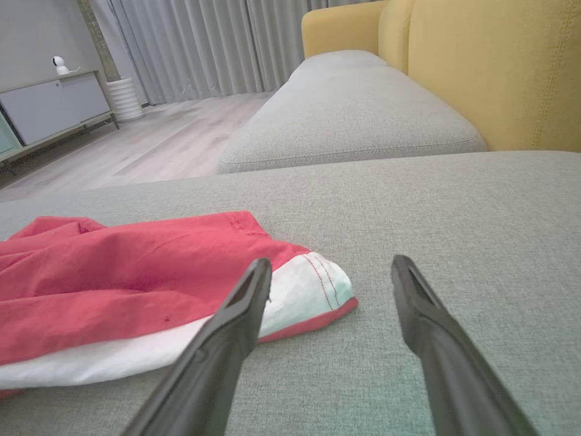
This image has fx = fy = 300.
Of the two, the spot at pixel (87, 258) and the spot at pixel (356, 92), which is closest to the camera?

The spot at pixel (87, 258).

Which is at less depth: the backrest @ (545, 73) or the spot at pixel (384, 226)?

The spot at pixel (384, 226).

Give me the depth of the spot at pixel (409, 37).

Roughly 1399 mm.

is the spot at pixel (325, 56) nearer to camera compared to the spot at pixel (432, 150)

No.

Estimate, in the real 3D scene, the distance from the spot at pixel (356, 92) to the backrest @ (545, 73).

Roughly 491 mm.

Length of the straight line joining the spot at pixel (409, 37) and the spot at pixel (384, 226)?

Roughly 1515 mm.

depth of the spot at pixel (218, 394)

Roughly 64 mm.

